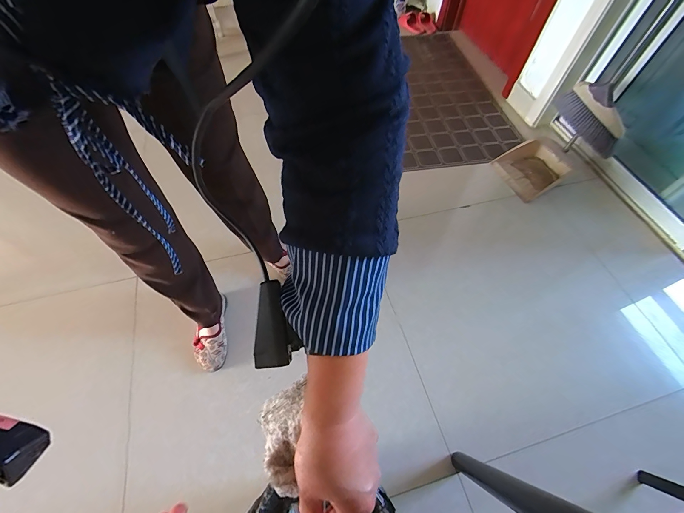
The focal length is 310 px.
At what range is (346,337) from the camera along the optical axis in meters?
0.226

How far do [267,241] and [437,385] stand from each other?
65.0cm

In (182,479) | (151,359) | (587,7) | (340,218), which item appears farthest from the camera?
(587,7)

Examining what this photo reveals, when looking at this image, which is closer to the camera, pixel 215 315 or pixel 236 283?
pixel 215 315

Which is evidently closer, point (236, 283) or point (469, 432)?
point (469, 432)

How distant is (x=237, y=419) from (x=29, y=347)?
0.864m

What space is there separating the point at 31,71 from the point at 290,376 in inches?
31.78

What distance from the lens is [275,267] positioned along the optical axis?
1.028 metres

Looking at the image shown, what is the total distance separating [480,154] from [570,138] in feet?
1.183

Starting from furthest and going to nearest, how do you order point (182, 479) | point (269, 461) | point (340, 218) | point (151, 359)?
1. point (151, 359)
2. point (182, 479)
3. point (269, 461)
4. point (340, 218)

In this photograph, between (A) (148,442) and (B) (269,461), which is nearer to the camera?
(B) (269,461)

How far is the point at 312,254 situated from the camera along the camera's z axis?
0.736 feet

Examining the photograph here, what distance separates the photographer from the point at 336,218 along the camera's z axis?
20.8 cm

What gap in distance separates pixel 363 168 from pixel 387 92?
0.151 ft

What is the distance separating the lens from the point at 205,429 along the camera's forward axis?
83.3 centimetres

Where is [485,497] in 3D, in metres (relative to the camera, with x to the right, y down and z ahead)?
(0.344, 0.578, 0.754)

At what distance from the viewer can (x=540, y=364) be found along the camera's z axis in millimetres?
918

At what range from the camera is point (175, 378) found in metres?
0.896

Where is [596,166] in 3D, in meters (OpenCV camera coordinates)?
(1.074, -0.378, 1.326)

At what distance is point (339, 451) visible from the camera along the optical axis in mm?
240

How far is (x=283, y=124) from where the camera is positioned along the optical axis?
21.8 cm

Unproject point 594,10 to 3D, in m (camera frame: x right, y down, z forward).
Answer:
(0.945, -0.921, 1.179)

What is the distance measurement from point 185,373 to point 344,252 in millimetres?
882
